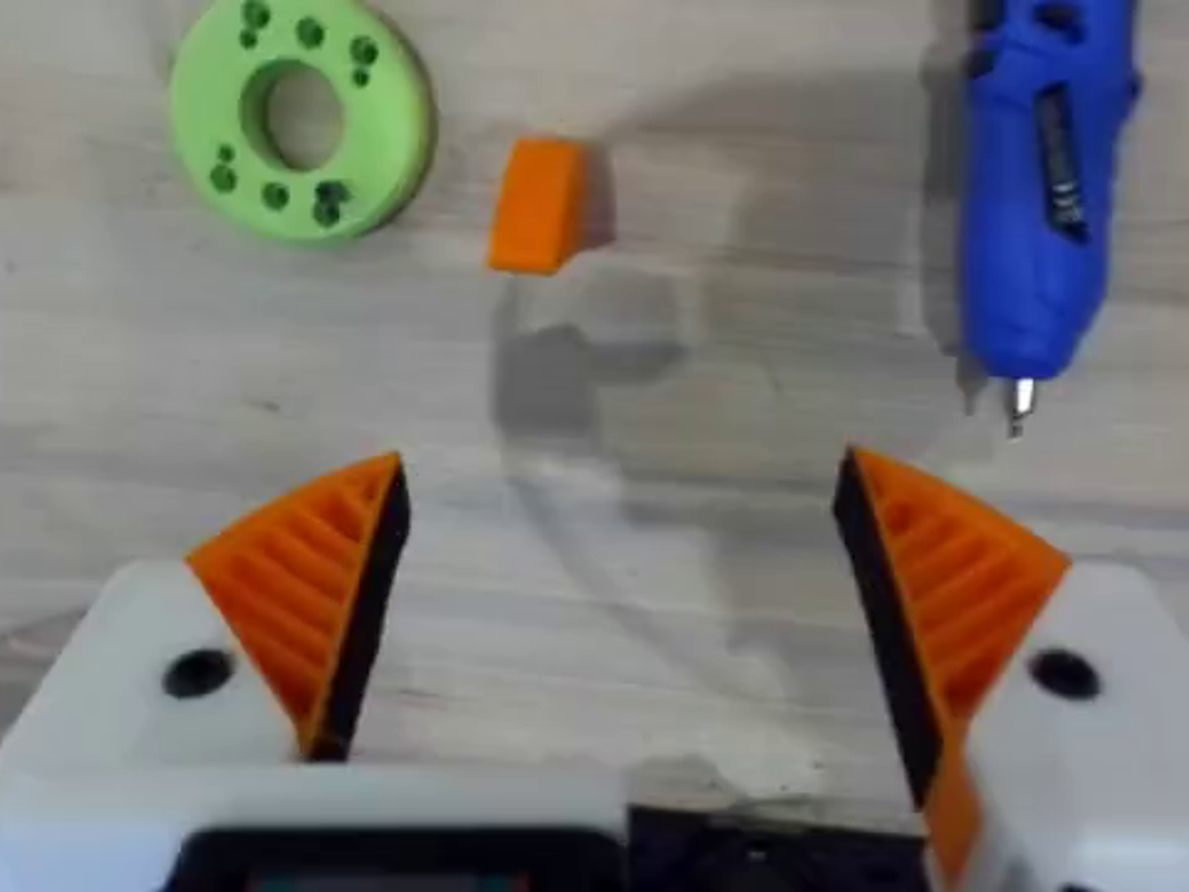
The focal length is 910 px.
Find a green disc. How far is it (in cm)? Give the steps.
Location: (253, 35)
Endpoints: (172, 120), (429, 120)
Apparent size = 429 − 172 = 257 px
Real size ≈ 9.0 cm
Depth = focal length × real size / apparent size = 910 × 9.0 / 257 = 31.9 cm
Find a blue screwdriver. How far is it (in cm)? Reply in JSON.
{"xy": [1051, 65], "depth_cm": 27.9}
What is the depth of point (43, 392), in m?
0.36
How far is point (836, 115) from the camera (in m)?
0.32
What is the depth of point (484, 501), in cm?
36.7
